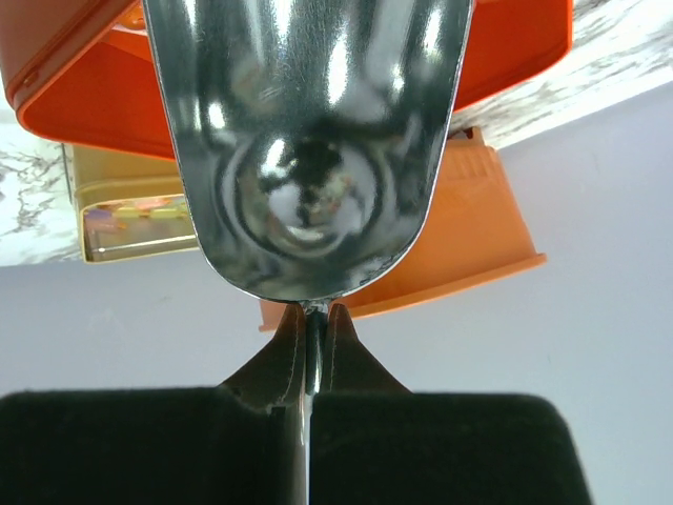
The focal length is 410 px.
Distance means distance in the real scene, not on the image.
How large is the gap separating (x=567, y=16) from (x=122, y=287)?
0.695 m

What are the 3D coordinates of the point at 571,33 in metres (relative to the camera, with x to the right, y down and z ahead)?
(0.107, -0.102, 0.187)

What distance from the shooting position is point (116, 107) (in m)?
0.186

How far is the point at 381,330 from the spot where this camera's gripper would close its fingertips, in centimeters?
63.9

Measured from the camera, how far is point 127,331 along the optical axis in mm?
669

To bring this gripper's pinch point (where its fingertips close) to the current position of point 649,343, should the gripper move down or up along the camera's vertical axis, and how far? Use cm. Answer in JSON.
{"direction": "down", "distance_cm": 9.5}

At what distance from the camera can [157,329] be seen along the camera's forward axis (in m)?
0.706

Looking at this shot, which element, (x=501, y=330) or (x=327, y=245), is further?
(x=501, y=330)

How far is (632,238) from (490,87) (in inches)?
17.20

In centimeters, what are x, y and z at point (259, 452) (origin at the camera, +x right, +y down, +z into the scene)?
(-1.0, 2.4, 5.0)

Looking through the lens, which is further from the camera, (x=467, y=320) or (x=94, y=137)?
(x=467, y=320)

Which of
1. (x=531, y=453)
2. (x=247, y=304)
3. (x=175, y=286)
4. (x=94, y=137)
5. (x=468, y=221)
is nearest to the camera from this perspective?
(x=531, y=453)

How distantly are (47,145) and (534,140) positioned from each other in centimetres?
58.7

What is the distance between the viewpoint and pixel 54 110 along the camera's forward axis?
0.160 m

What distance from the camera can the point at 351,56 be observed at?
0.079m

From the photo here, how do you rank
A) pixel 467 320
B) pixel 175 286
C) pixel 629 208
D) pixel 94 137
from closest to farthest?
pixel 94 137 → pixel 629 208 → pixel 467 320 → pixel 175 286

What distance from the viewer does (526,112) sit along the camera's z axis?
0.462m

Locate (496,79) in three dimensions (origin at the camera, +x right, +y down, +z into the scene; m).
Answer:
(0.087, -0.096, 0.226)

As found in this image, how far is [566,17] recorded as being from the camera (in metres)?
0.182

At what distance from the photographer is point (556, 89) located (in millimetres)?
419

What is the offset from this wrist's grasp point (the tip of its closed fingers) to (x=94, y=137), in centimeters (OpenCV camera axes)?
(-9.7, -6.9, 2.2)

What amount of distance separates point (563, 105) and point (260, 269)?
49.9 cm

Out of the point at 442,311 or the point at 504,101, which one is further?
the point at 442,311

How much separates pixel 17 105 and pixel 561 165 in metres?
0.619

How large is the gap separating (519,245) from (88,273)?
0.621m

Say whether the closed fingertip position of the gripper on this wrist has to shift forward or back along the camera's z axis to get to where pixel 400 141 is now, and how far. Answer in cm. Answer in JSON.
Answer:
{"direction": "back", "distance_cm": 5.7}

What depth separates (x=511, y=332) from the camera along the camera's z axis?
2.071 ft
